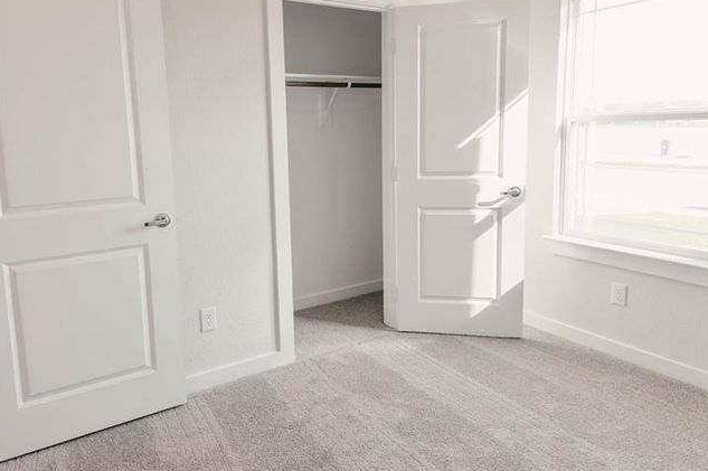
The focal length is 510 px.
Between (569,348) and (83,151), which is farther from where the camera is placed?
(569,348)

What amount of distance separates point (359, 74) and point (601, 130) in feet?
5.87

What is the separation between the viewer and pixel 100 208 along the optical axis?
7.08 ft

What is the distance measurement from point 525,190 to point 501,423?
1406 mm

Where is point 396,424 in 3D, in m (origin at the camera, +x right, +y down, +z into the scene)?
(0.19, 0.84, 2.35)

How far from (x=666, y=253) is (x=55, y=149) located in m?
3.02

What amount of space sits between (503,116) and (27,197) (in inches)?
99.2

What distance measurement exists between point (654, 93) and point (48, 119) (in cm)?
295

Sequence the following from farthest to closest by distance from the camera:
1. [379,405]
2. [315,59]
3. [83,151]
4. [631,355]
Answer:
[315,59], [631,355], [379,405], [83,151]

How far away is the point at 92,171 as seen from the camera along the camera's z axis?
2.12 metres

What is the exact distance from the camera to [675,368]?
110 inches

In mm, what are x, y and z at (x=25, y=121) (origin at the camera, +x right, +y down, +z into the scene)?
(-1306, -453, 1947)

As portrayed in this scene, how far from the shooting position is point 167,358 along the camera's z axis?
8.03 ft

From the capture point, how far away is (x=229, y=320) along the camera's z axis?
2735 millimetres

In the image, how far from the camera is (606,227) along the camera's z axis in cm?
311

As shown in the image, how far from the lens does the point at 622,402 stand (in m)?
2.55

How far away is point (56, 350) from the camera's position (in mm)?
2149

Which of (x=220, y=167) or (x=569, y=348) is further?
(x=569, y=348)

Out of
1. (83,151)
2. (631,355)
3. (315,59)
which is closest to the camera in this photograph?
(83,151)

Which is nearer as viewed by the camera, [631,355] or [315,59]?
[631,355]

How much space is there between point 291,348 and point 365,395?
0.58m

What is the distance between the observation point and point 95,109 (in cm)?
209

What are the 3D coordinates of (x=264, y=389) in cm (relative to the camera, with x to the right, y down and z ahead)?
(-46, 79, 268)
